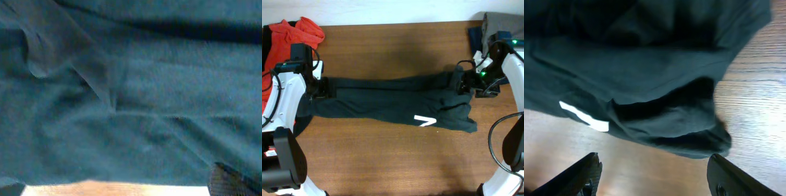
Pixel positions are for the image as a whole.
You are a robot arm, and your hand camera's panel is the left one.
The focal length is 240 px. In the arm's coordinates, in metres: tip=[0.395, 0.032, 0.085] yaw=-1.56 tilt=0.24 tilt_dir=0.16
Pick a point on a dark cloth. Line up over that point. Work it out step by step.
Dark cloth: at (139, 86)
Going straight down, the gripper lands at: (99, 116)
Error right in the picture: about 0.025 m
Error up in the picture: about 0.026 m
Picture right, in the arm's axes = (cos(yaw), sin(yaw)) = (cos(-1.56), sin(-1.56)) = (0.011, -1.000)
Picture up, in the arm's axes = (-sin(yaw), cos(yaw)) = (1.000, 0.011)
Move = error right * picture right + error up * picture up = 0.025 * (0.011, -1.000) + 0.026 * (1.000, 0.011) = (0.026, -0.025) m
New position = tip + move = (0.395, 0.032) + (0.026, -0.025) = (0.421, 0.007) m
Distance to move = sqrt(0.026^2 + (-0.025)^2) = 0.036 m
Lined up before moving (within 0.02 m)? 0.036 >= 0.02, so no
